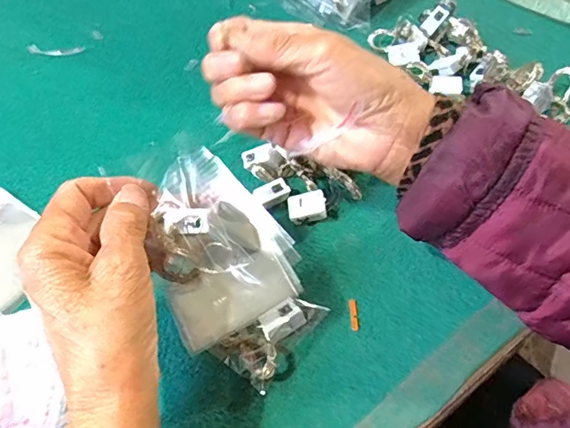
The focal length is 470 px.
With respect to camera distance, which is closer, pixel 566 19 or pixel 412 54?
pixel 412 54

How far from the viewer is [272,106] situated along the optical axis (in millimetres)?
254

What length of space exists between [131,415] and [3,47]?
0.448 meters

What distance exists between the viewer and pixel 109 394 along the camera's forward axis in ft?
0.643

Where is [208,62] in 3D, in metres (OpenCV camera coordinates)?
(-0.042, -0.084, 0.259)

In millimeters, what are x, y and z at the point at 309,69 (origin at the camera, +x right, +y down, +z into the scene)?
(13, -77, 250)

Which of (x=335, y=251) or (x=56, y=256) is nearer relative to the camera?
(x=56, y=256)

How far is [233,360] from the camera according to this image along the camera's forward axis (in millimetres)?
285

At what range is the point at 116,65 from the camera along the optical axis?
46.6 cm

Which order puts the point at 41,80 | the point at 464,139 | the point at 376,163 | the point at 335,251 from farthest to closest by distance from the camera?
the point at 41,80 → the point at 335,251 → the point at 376,163 → the point at 464,139

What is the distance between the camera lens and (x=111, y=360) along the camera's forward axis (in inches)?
7.85

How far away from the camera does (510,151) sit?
247 millimetres

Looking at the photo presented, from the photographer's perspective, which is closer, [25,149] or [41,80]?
[25,149]

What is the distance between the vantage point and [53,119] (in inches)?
16.71

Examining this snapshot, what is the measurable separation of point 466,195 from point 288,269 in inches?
4.21

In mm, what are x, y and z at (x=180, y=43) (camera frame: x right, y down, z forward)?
(-109, -177, 484)

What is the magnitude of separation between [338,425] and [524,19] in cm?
45.4

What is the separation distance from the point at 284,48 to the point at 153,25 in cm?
31.0

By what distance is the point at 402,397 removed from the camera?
0.276 meters

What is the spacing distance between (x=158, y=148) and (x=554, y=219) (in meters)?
0.298

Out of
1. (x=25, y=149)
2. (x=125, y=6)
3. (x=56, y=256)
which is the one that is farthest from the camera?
(x=125, y=6)

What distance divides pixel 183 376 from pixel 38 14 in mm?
446

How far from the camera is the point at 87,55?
47.5 cm
